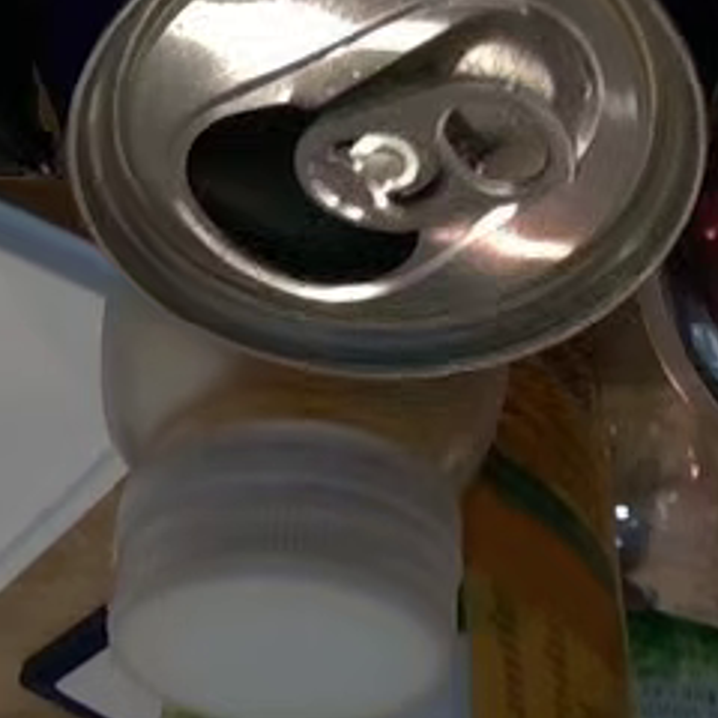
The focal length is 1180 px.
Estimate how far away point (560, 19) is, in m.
0.079
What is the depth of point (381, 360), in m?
0.109
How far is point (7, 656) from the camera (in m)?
0.450
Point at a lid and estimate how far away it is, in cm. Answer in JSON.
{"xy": [288, 545], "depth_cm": 13.2}
